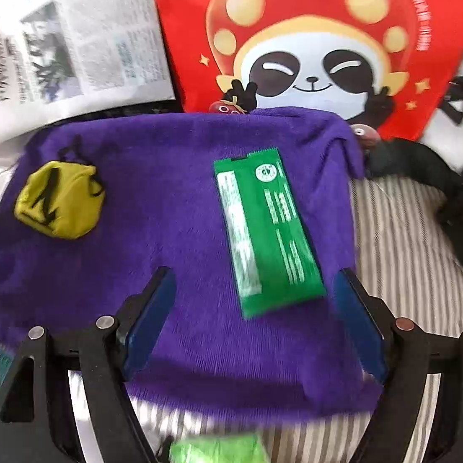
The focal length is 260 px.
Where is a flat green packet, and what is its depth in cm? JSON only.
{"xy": [269, 233], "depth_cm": 17.9}
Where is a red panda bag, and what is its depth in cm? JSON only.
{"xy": [317, 23], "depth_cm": 13.5}
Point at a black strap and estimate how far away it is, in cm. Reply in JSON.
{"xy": [459, 208], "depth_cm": 16.2}
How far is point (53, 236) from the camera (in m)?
0.166
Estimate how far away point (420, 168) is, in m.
0.201
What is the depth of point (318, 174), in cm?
19.0
